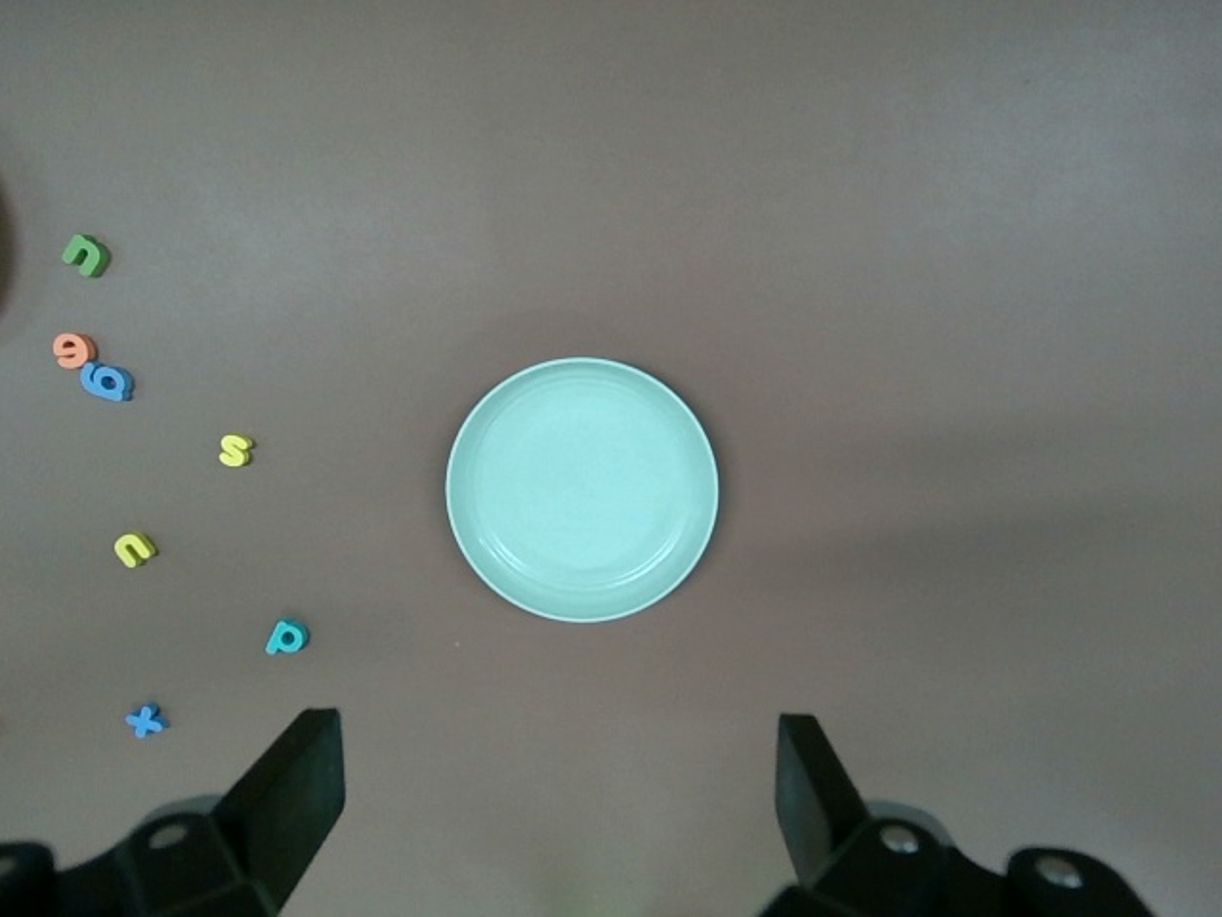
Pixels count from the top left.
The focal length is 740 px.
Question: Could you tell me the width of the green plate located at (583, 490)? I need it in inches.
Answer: 7.9

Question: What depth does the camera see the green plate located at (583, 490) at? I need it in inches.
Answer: 22.0

